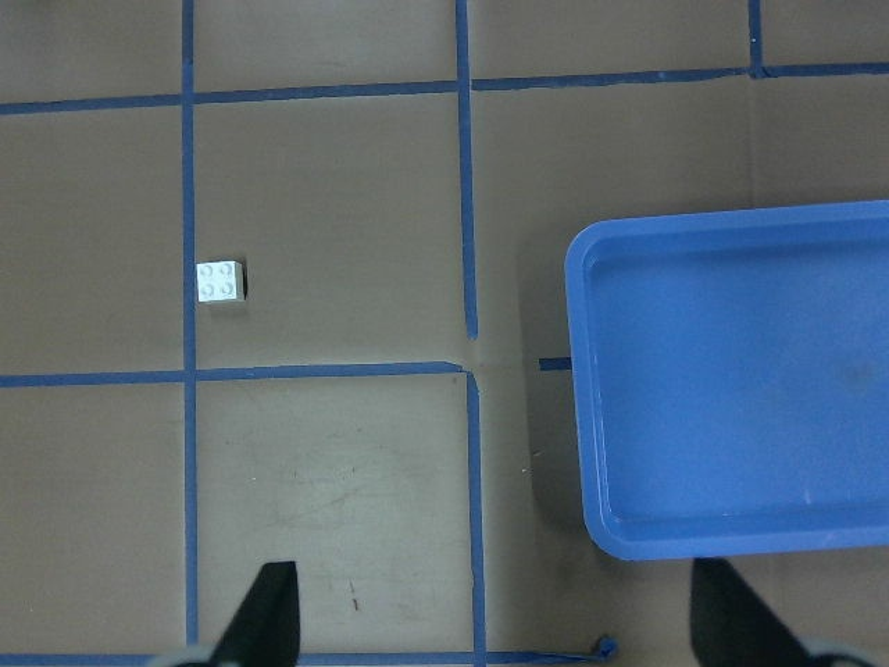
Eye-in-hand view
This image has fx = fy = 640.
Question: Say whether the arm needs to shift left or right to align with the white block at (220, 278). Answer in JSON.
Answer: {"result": "left"}

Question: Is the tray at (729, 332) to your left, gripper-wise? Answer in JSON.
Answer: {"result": false}

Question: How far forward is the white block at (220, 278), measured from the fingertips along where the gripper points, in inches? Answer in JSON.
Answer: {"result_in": 15.4}

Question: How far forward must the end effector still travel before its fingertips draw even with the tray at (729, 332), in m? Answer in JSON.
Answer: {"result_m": 0.376}

